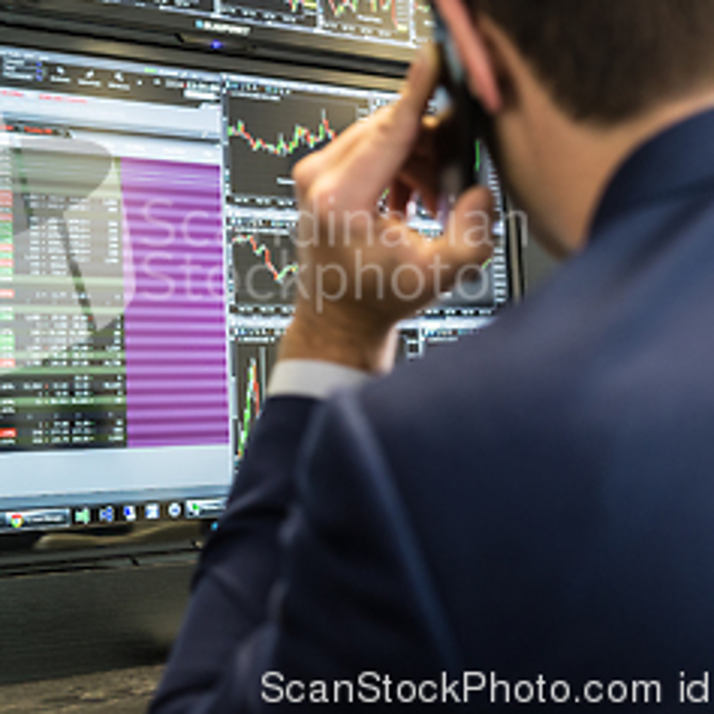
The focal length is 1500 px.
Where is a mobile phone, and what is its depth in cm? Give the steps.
Pixel: (456, 122)
Endpoints: (432, 7), (447, 212)
Size in pixels = √((447 - 432)² + (212 - 7)²) = 206 px
Physical size ≈ 12.5 cm
Distance from the camera = focal length · physical size / size in pixels = 1500 · 12.5 / 206 = 91.0 cm
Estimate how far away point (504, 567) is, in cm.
68.3
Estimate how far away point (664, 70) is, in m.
0.742
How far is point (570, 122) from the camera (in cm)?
76.5
